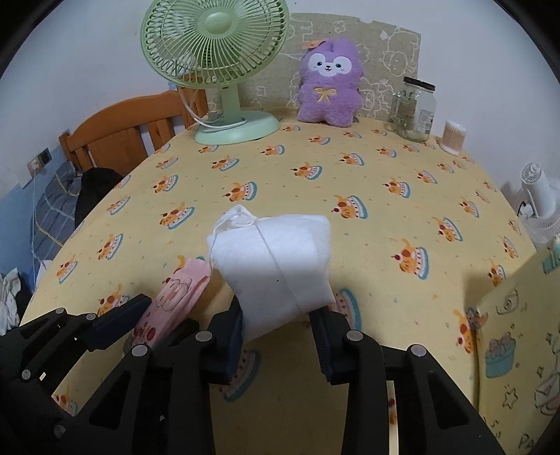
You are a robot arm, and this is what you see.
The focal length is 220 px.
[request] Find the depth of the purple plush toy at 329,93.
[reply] About 13.6 in
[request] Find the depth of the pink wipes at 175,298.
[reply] About 4.6 in
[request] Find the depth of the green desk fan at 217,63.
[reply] About 8.4 in
